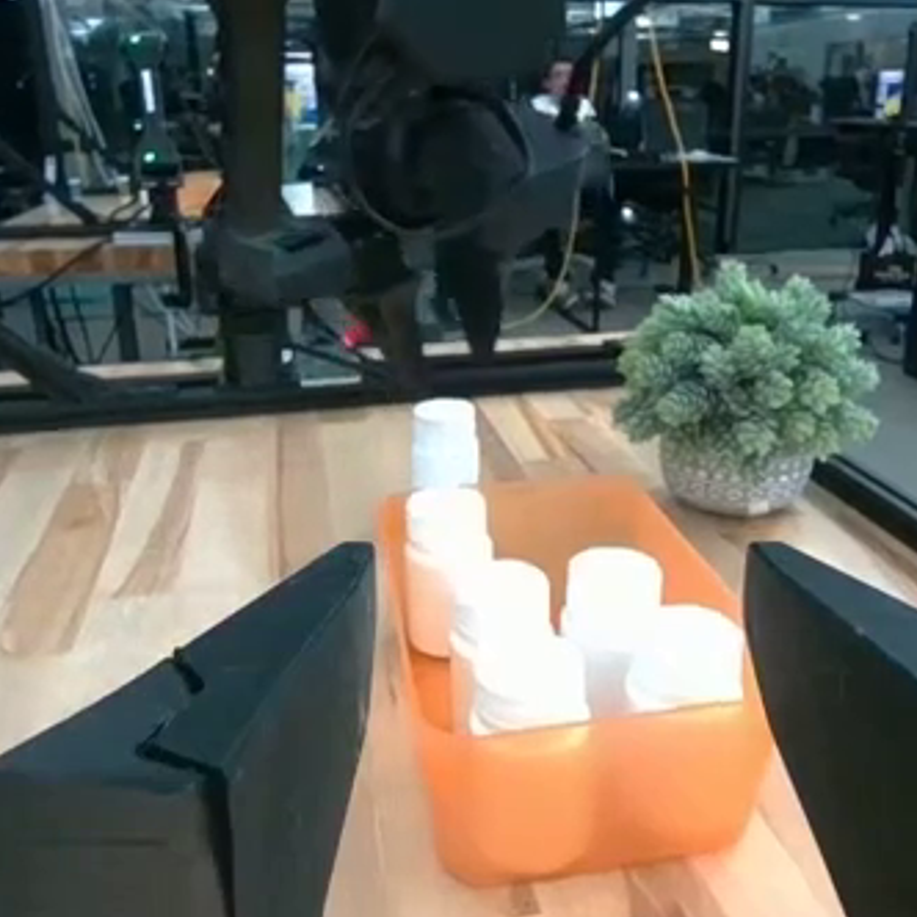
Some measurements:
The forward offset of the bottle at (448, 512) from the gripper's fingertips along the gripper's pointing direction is 27.1 cm.
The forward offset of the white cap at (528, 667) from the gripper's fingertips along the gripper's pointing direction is 16.2 cm.
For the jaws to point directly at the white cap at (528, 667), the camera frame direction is down.
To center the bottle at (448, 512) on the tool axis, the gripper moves 3.1 cm left and 11.6 cm down.
